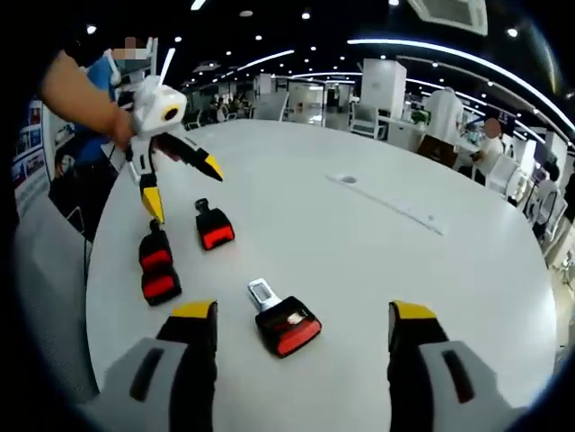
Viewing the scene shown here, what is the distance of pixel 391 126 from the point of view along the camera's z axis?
248.2cm

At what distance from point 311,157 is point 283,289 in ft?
1.557

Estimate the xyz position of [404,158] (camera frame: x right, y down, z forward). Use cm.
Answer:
(45.3, -25.4, 66.0)

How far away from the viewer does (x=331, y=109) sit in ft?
17.552

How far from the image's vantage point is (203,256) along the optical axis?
24.1 cm

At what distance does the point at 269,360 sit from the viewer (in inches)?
5.48

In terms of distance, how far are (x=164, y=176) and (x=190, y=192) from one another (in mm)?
205

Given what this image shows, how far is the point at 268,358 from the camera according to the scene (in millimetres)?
141

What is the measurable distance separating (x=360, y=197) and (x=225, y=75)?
712.8 centimetres

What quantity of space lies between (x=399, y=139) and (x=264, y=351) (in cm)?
316.5

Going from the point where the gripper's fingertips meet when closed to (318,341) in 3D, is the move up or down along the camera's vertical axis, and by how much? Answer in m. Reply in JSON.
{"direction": "down", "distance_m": 0.055}

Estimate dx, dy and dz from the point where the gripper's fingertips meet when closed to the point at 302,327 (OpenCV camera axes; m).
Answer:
(0.002, 0.031, 0.021)

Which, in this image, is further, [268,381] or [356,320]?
[356,320]

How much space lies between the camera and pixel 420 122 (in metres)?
2.283

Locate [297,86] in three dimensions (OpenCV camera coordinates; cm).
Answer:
(9.8, -449.8, 525.9)

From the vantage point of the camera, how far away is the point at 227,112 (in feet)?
15.501

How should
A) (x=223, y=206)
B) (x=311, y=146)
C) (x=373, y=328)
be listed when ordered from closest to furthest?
1. (x=373, y=328)
2. (x=223, y=206)
3. (x=311, y=146)

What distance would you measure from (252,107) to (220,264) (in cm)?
589.1

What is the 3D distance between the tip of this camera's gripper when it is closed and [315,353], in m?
0.068

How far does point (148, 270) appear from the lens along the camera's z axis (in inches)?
7.03

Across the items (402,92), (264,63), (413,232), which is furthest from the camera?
(264,63)

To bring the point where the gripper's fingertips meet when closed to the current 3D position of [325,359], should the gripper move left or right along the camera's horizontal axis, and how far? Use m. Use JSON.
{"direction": "right", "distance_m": 0.025}

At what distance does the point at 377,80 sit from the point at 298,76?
3.147 metres

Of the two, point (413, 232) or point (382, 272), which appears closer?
point (382, 272)

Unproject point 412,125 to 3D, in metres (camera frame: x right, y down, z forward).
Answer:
(1.760, -1.415, 2.173)

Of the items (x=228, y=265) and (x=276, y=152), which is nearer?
(x=228, y=265)

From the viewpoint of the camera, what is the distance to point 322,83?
5.145m
